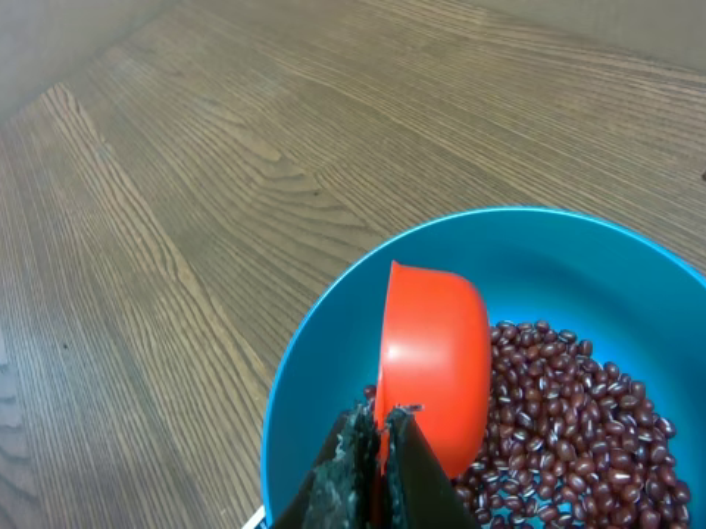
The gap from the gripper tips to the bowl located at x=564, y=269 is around 14 cm.
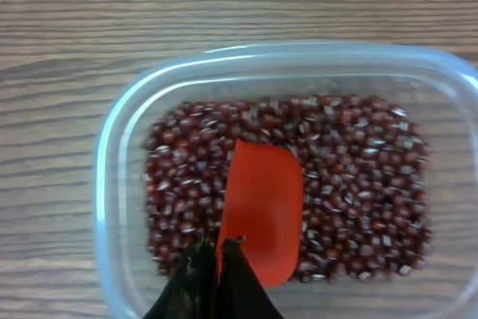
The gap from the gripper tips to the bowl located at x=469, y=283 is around 18 cm.
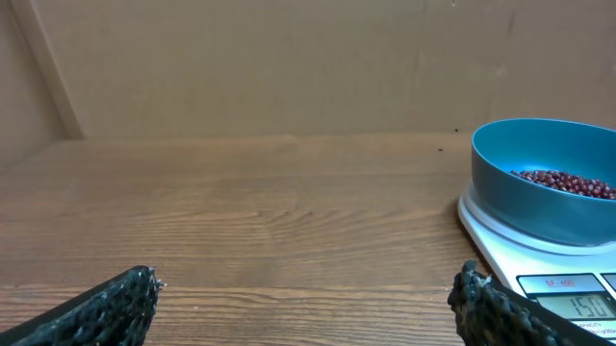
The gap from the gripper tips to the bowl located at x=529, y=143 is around 39 cm.
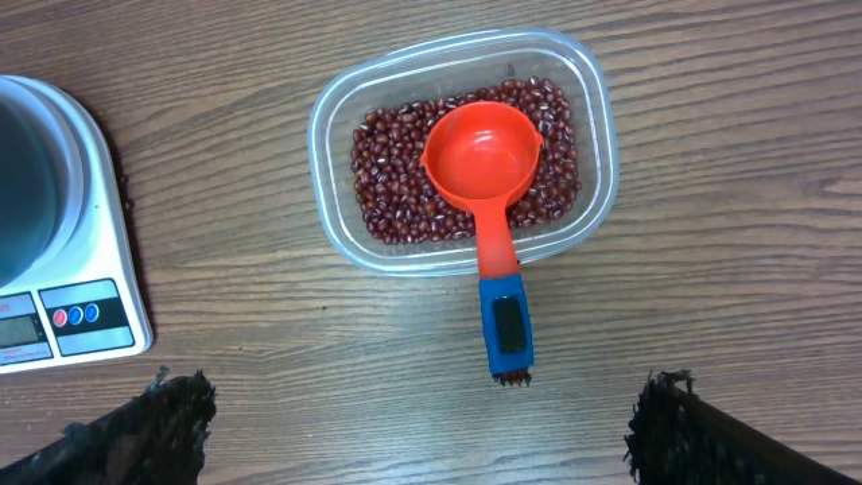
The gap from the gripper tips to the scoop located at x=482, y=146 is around 20 cm.
